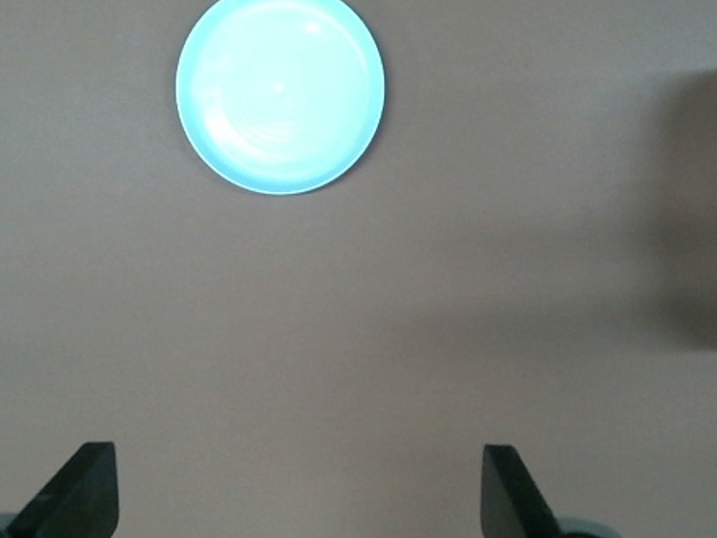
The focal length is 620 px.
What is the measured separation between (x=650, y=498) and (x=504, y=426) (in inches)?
6.32

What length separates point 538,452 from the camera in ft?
2.002

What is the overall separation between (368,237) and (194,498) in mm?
312

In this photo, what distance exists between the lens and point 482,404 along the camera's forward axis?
603 millimetres

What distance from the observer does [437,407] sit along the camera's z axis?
60.4cm

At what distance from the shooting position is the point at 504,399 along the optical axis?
0.602m

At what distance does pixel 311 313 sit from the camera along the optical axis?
590 mm

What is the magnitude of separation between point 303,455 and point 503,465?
0.498 m

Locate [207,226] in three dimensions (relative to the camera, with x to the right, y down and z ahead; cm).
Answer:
(-14.2, -4.0, 57.8)

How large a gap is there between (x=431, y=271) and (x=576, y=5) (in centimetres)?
27.2

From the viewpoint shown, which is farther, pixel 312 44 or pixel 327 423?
pixel 327 423

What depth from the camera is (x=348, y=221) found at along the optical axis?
1.895 ft

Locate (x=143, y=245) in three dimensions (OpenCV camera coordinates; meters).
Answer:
(-0.204, -0.022, 0.580)

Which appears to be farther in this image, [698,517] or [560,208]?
[698,517]

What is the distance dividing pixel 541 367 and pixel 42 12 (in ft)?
1.875

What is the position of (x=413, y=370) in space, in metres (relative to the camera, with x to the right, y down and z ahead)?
(0.052, 0.096, 0.598)

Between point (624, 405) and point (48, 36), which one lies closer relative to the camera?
point (48, 36)

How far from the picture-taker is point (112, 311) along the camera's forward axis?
1.934 ft

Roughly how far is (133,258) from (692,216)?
1.714 feet

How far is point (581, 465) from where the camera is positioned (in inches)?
24.10

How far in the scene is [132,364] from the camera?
597mm
